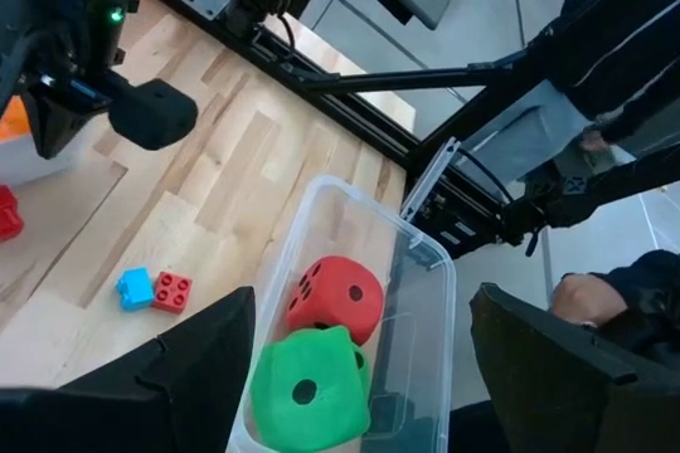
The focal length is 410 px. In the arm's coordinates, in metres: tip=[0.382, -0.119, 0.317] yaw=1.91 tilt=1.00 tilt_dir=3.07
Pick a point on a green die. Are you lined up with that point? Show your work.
Green die: pixel (309, 389)
Going straight down, the gripper lands at: (135, 417)
Gap right in the picture ≈ 0.090 m
Gap up in the picture ≈ 0.011 m
Picture right, in the arm's axes = (cos(yaw), sin(yaw)) = (cos(1.91), sin(1.91)) = (-0.333, 0.943)
Picture up, in the arm's axes = (-sin(yaw), cos(yaw)) = (-0.943, -0.333)
Move = gap right · picture right + gap up · picture up = 0.090 · (-0.333, 0.943) + 0.011 · (-0.943, -0.333) = (-0.040, 0.081) m
Target = tip + move = (0.382, -0.119) + (-0.040, 0.081) = (0.342, -0.038) m
Distance to move = √((-0.040)² + 0.081²) = 0.090 m
Lined up (within 0.02 m)? 0.090 ≥ 0.02, so no
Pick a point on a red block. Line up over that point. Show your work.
Red block: pixel (171, 288)
Going straight down, the gripper lands at: (135, 417)
Gap right in the picture ≈ 0.005 m
Gap up in the picture ≈ 0.114 m
Picture right, in the arm's axes = (cos(yaw), sin(yaw)) = (cos(1.91), sin(1.91)) = (-0.333, 0.943)
Picture up, in the arm's axes = (-sin(yaw), cos(yaw)) = (-0.943, -0.333)
Move = gap right · picture right + gap up · picture up = 0.005 · (-0.333, 0.943) + 0.114 · (-0.943, -0.333) = (-0.109, -0.033) m
Target = tip + move = (0.382, -0.119) + (-0.109, -0.033) = (0.273, -0.152) m
Distance to move = √((-0.109)² + (-0.033)²) = 0.114 m
Lined up before moving (within 0.02 m)? 0.114 ≥ 0.02, so no
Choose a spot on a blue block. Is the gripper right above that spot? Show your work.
Blue block: pixel (135, 287)
Going straight down, the gripper lands at: (135, 417)
Gap right in the picture ≈ -0.028 m
Gap up in the picture ≈ 0.103 m
Picture right, in the arm's axes = (cos(yaw), sin(yaw)) = (cos(1.91), sin(1.91)) = (-0.333, 0.943)
Picture up, in the arm's axes = (-sin(yaw), cos(yaw)) = (-0.943, -0.333)
Move = gap right · picture right + gap up · picture up = -0.028 · (-0.333, 0.943) + 0.103 · (-0.943, -0.333) = (-0.088, -0.061) m
Target = tip + move = (0.382, -0.119) + (-0.088, -0.061) = (0.294, -0.180) m
Distance to move = √((-0.088)² + (-0.061)²) = 0.107 m
Lined up (within 0.02 m)? 0.107 ≥ 0.02, so no
